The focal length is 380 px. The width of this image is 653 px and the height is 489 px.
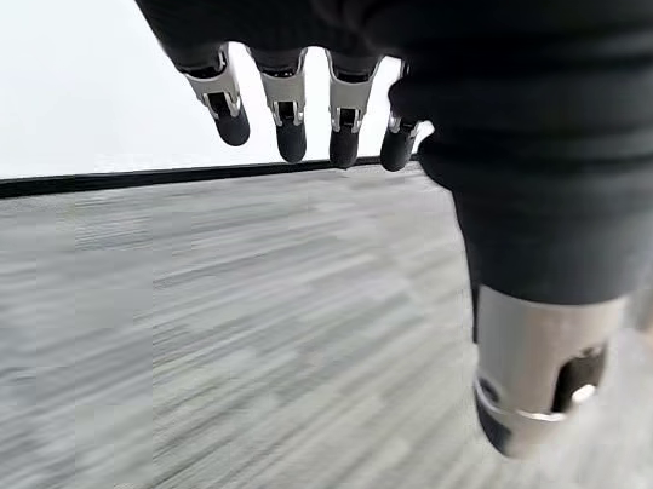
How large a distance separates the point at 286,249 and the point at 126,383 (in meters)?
0.465

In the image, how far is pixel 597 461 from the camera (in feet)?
3.746

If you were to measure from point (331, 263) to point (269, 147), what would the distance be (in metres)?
0.353

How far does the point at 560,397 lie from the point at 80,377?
2.298ft

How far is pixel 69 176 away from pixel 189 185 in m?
0.243

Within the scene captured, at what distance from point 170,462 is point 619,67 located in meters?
0.714

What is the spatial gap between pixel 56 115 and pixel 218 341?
48.9 centimetres

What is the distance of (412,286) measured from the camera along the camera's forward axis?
44.75 inches

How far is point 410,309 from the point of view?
42.48 inches

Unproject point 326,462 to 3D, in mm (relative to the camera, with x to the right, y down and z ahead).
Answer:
(-2, 417, 718)

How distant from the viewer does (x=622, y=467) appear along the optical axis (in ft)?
3.894

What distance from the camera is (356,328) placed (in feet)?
3.069

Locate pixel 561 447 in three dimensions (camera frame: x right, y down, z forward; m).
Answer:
(0.665, 0.577, 1.094)

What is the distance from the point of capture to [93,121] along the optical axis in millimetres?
685

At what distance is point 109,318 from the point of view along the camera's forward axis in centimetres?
65.7

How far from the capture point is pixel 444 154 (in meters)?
0.064

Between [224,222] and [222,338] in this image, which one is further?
[224,222]

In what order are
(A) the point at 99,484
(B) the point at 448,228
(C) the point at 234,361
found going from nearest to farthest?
1. (A) the point at 99,484
2. (C) the point at 234,361
3. (B) the point at 448,228

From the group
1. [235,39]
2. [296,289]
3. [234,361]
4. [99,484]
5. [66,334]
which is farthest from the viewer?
[296,289]

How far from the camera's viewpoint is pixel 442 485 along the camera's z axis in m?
0.826

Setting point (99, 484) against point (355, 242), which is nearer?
point (99, 484)

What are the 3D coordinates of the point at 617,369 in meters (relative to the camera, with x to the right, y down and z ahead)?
(1.122, 0.486, 1.505)

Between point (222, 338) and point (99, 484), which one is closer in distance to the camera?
point (99, 484)
